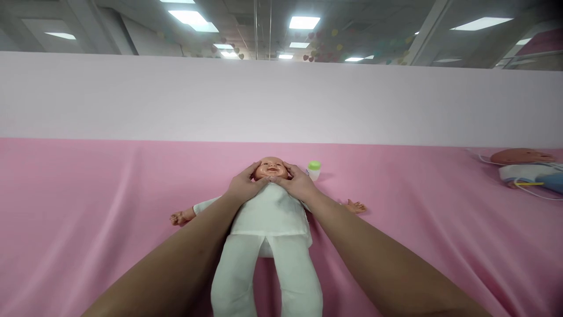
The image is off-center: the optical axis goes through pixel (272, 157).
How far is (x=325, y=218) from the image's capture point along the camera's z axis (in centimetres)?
28.5

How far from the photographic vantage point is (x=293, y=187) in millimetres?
352

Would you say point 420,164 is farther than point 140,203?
Yes

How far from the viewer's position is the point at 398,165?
2.066ft

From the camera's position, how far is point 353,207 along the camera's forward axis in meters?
0.362

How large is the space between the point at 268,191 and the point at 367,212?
0.281 meters

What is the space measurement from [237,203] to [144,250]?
0.659 ft

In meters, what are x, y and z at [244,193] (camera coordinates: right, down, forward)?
(-0.065, 0.110, 0.326)

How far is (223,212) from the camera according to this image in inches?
11.13

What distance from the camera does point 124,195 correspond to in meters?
0.431

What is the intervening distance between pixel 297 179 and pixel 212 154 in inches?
21.08

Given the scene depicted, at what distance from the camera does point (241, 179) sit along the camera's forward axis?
1.141ft

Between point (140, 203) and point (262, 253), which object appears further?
point (140, 203)

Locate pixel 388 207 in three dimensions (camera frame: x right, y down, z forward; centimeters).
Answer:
(32.7, 18.5, 39.6)

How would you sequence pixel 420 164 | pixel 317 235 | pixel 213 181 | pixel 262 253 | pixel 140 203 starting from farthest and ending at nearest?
pixel 420 164 > pixel 213 181 > pixel 140 203 > pixel 317 235 > pixel 262 253

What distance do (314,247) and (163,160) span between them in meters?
0.723

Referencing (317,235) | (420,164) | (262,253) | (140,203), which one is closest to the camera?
(262,253)

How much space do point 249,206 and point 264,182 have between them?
86 millimetres

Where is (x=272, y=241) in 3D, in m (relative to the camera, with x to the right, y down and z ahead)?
(0.001, 0.195, 0.248)

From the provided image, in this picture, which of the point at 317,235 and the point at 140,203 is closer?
the point at 317,235

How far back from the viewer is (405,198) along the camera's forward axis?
1.411 ft

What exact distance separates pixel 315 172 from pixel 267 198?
0.214 metres

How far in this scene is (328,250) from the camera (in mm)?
294
